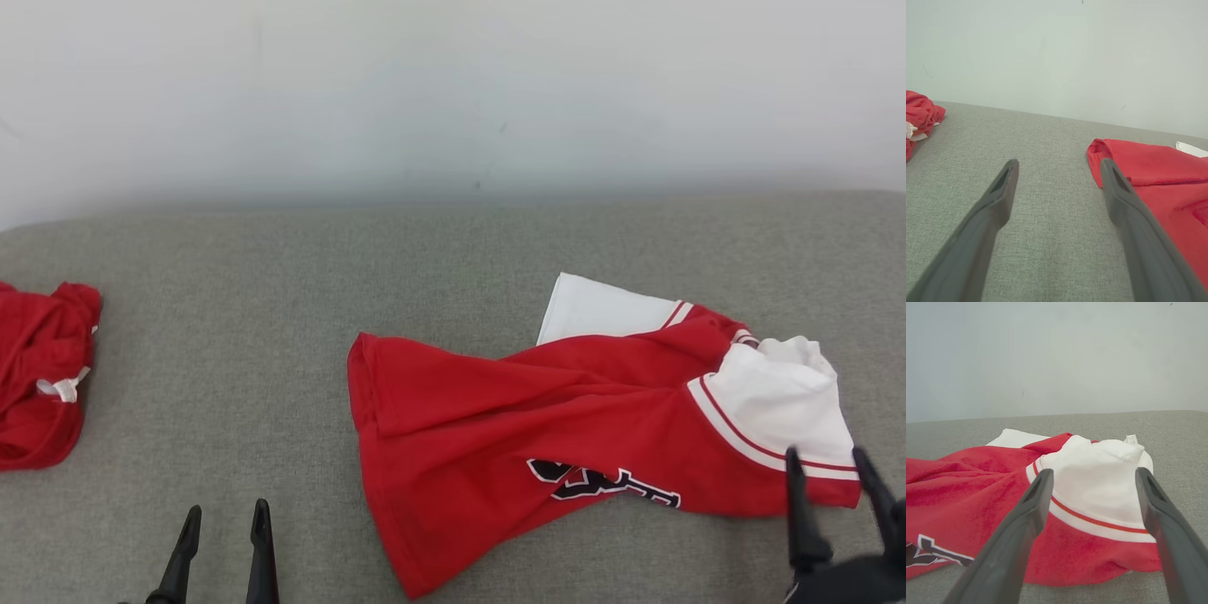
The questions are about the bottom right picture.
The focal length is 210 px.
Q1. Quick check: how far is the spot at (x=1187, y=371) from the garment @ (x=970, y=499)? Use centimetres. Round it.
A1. 59 cm

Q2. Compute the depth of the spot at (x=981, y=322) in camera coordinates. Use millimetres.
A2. 537 mm

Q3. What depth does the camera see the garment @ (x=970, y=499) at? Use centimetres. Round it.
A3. 20 cm

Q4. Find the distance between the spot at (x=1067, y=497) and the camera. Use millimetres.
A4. 172 mm

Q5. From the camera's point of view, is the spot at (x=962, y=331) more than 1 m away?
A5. No

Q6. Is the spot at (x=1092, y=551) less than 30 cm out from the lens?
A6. Yes

